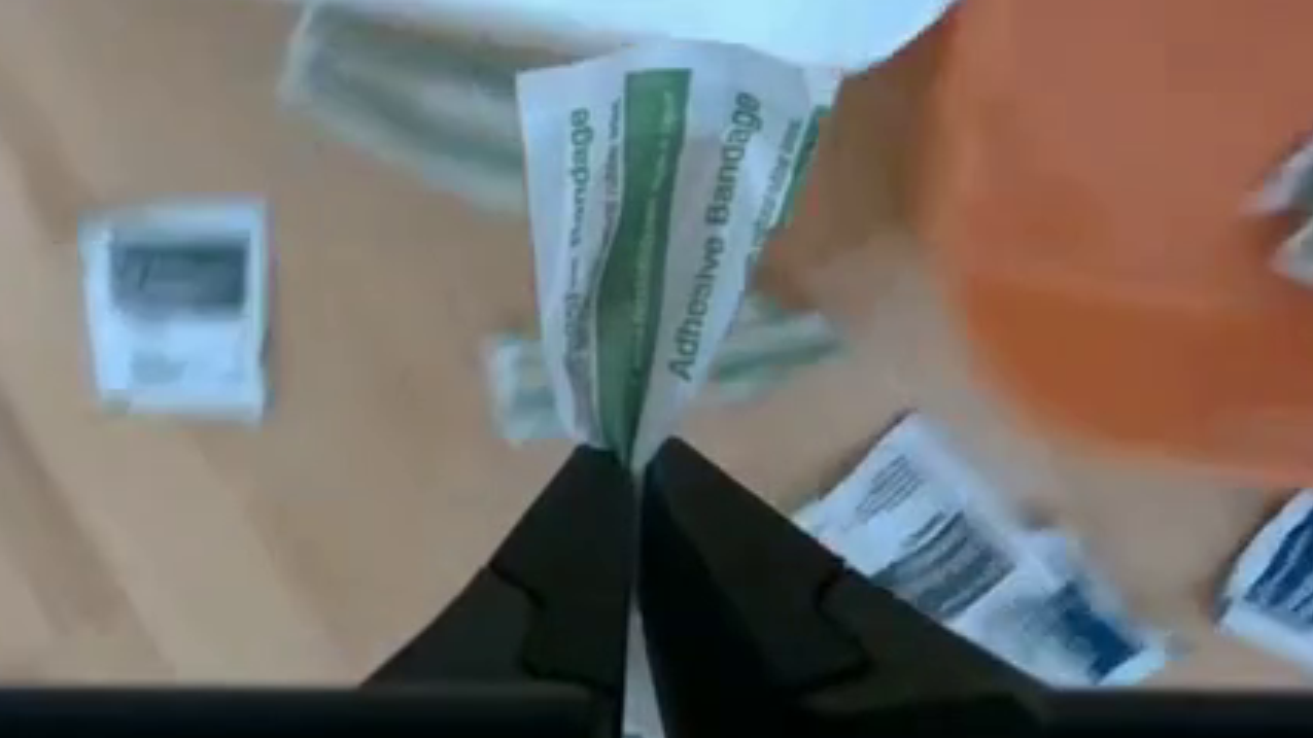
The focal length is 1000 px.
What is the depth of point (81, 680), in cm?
28.4
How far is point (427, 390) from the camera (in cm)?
25.4
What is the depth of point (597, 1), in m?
0.169
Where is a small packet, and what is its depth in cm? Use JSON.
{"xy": [174, 254], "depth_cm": 25.2}
